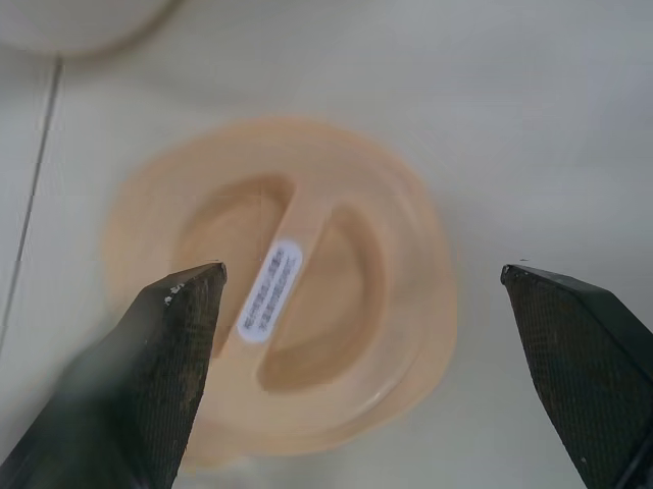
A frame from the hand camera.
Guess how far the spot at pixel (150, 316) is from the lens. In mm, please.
66 mm
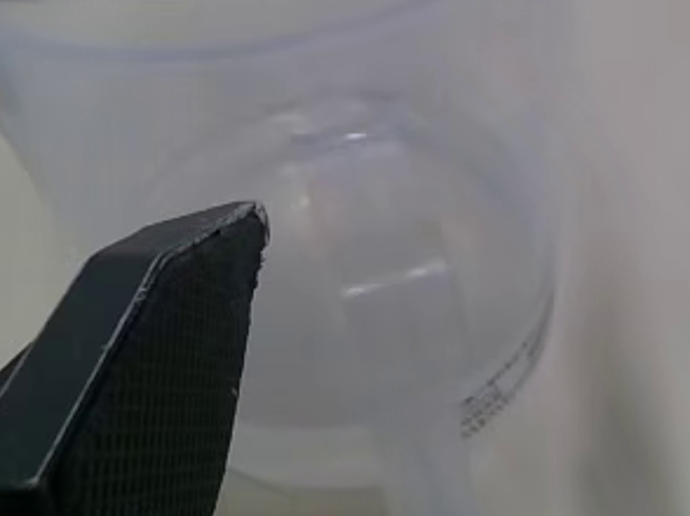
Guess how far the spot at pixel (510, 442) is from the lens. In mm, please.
174 mm
